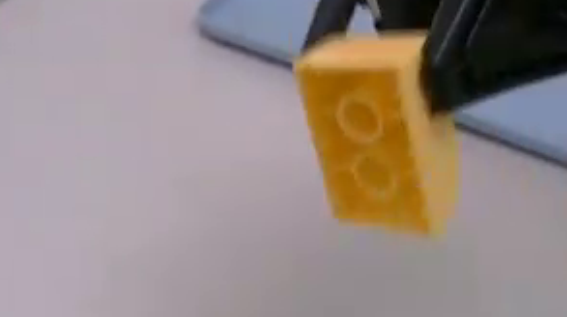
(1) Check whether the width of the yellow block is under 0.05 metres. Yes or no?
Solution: Yes
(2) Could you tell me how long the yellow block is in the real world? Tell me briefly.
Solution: Roughly 0.050 metres at its longest.
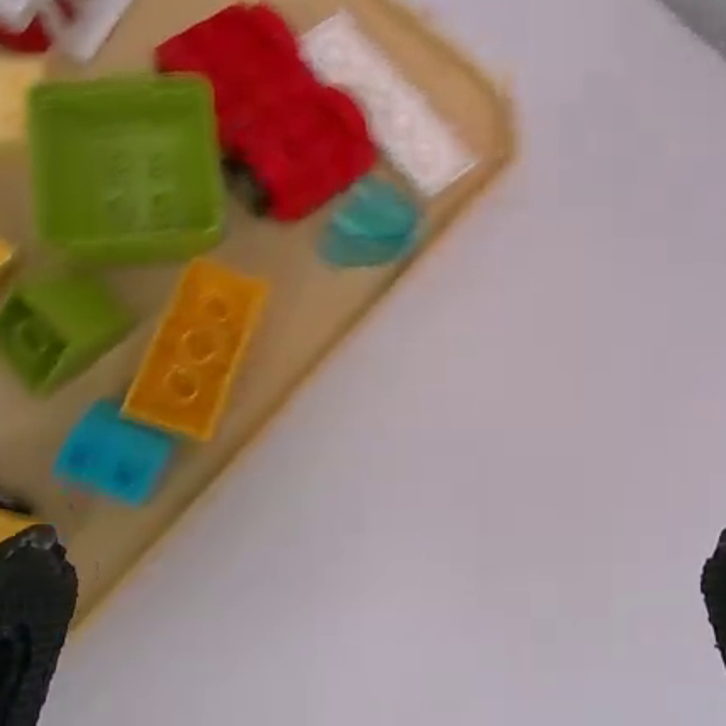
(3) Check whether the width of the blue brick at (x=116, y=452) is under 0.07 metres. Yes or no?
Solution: Yes
